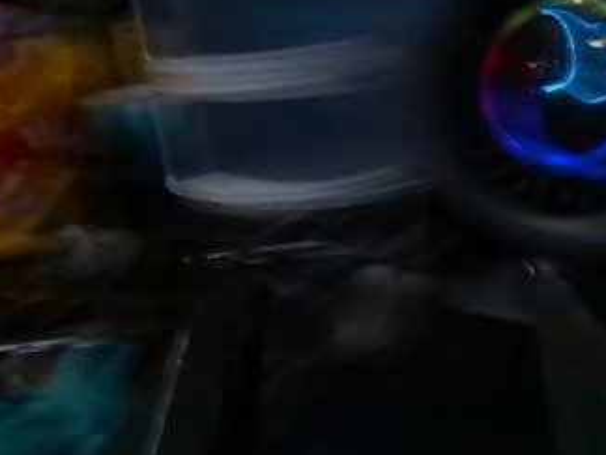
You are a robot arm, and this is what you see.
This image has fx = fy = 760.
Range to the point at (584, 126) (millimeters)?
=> ~334 mm
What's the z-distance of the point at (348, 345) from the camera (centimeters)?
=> ~36.8 cm
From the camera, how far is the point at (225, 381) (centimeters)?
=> ~8.3 cm
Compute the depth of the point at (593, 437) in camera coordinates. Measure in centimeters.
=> ~8.2 cm
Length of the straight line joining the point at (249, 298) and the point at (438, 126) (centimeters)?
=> ~29.0 cm
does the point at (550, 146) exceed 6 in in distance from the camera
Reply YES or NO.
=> YES
